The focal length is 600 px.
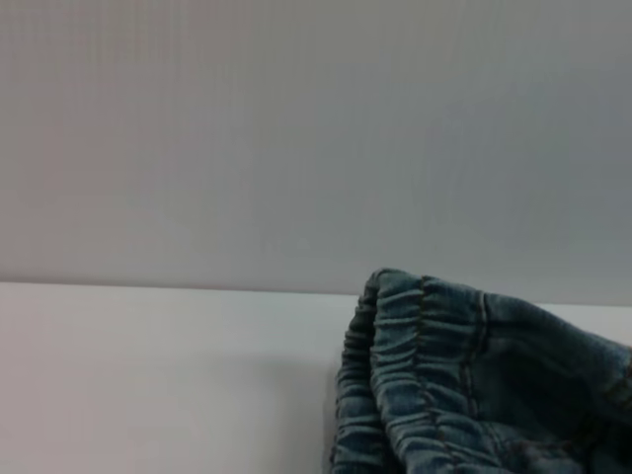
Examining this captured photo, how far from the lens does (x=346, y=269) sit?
1.134 ft

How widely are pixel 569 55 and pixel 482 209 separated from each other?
3.45 inches

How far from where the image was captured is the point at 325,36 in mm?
264

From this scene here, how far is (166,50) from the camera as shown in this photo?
26.4 centimetres

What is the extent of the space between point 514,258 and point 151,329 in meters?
0.206

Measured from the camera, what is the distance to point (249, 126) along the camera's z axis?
289 millimetres

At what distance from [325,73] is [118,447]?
7.32 inches

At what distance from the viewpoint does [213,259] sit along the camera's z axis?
1.104ft

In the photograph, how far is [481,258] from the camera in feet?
1.138

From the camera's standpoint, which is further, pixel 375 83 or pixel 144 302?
pixel 144 302

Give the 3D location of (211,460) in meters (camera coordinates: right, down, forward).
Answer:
(-0.041, 0.093, 0.255)

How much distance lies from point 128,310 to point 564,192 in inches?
9.47

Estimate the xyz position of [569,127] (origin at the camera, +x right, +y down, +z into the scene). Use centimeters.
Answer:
(12.8, -5.5, 29.8)

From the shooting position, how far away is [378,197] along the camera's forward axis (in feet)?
1.040

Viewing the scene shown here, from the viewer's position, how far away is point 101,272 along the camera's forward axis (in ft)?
1.107

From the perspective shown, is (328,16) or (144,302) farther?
(144,302)
